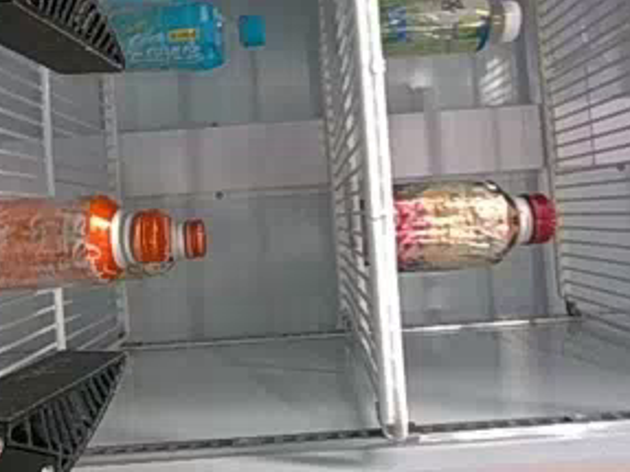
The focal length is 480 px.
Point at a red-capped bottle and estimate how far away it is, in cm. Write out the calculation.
Position in the image: (462, 227)
Opposite edges: (473, 180), (478, 263)
Size in the image = √((478 - 473)² + (263 - 180)²) = 83 px
Actual size ≈ 5.9 cm
Distance from the camera = focal length × actual size / size in the image = 480 × 5.9 / 83 = 34.1 cm
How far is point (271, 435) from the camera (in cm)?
33.2
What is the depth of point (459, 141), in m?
0.616
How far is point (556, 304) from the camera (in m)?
0.608
